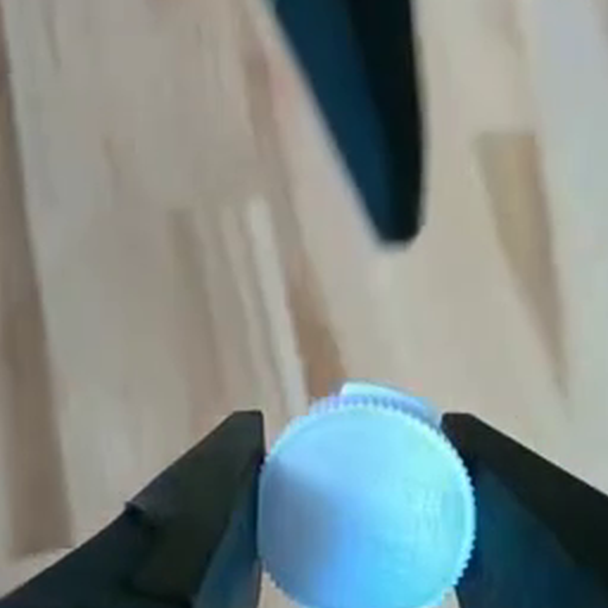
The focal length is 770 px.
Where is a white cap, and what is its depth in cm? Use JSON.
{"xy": [366, 492], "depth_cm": 8.7}
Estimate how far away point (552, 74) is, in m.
0.35
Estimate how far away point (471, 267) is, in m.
0.32
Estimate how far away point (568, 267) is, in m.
0.33
